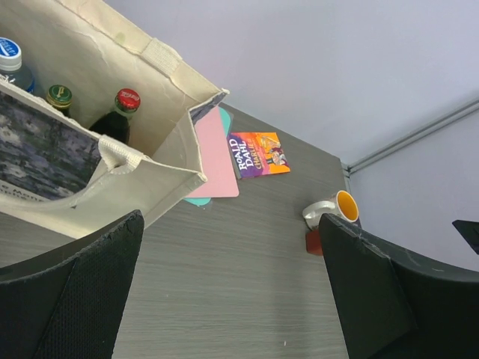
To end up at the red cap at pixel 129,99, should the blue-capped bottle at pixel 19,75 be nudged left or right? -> Right
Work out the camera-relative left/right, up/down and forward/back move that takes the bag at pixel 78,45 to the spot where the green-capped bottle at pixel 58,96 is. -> 40 mm left, 51 mm down, 27 mm forward
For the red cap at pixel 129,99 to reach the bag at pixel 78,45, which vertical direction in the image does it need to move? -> Up
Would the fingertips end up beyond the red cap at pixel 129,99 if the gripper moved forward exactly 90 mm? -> No
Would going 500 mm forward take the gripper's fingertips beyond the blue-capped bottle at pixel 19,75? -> Yes
